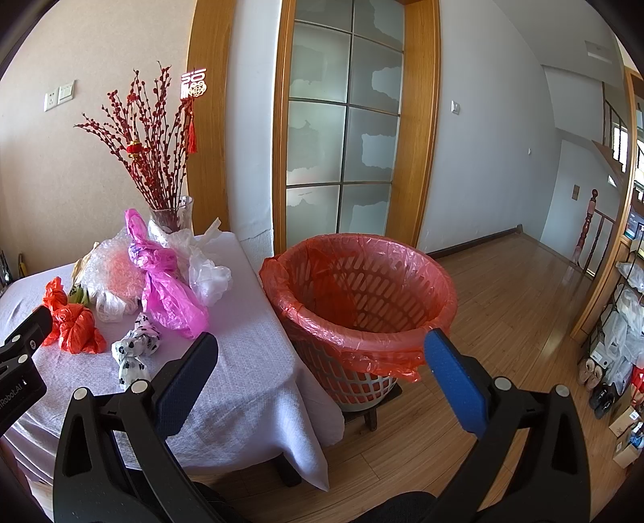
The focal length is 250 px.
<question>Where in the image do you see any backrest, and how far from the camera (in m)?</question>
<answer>I can't find the backrest in this picture.</answer>
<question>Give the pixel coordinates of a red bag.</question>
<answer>[358, 297]</answer>
